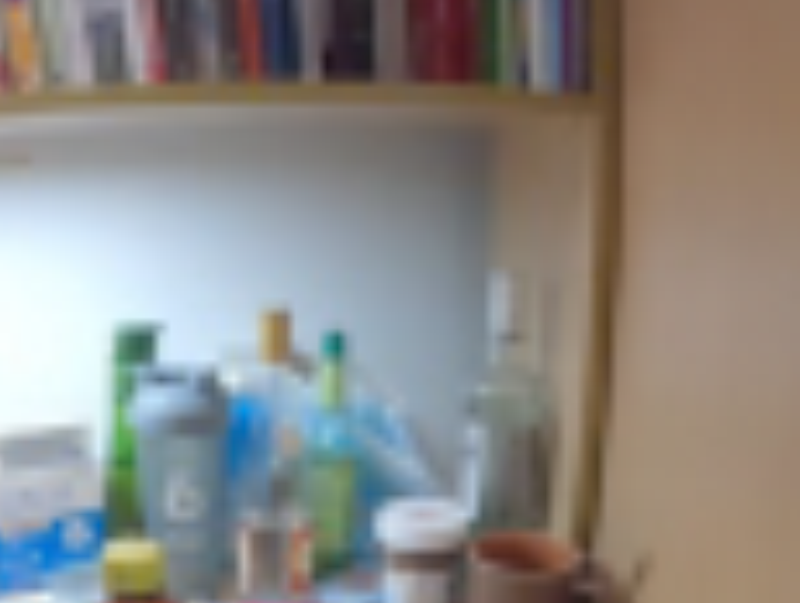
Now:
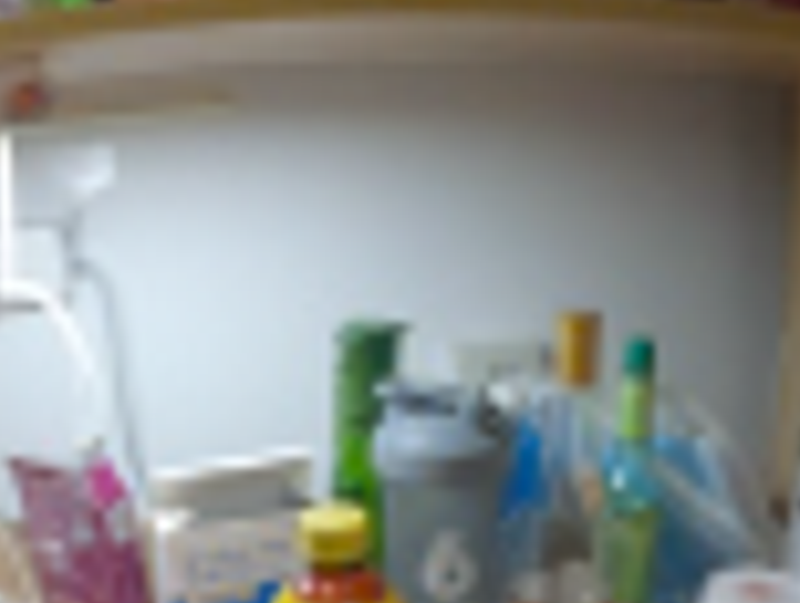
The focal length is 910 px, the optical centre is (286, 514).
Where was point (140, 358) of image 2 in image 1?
out of view
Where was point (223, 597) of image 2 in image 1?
[24, 528]
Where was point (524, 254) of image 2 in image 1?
[275, 276]
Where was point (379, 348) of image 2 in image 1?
[141, 343]
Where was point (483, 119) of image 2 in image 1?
[243, 170]
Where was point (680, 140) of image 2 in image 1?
[407, 182]
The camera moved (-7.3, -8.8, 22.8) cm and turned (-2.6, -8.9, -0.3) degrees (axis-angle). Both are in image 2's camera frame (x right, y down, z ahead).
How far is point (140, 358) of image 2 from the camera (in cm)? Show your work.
Same point in image 1: out of view, so can't triangulate
Depth by eye ≈ 85.9 cm
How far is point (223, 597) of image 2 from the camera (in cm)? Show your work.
Same point in image 1: (24, 528)
Lens distortion: small
Without the rotation = (24, 528) rotated by (2.6, 8.9, 0.3) degrees = (172, 486)
Parallax in y = 486 − 597 = -111 px
Pixels from centre = 486 − 514 = -28 px
Depth = (focal length × move down − pixels from centre × move ahead) ÷ parallax = (910 × (-8.8) − (-28) × 22.8) ÷ (-111) = (-8008 − (-638.4)) ÷ (-111) = -7369.6 ÷ (-111) = 66.4 cm
